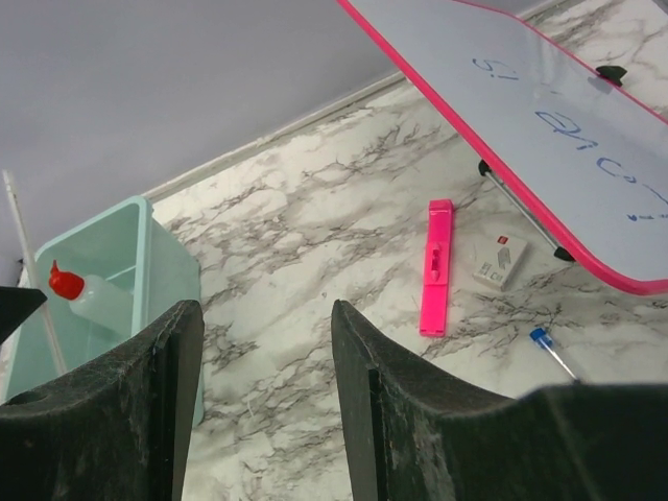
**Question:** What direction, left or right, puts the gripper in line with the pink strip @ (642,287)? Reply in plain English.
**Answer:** With the gripper as reference, the pink strip @ (642,287) sits to the right.

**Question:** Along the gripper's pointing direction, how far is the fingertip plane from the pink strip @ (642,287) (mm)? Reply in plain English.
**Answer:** For the fingertips to be even with the pink strip @ (642,287), the arm must advance 34 millimetres.

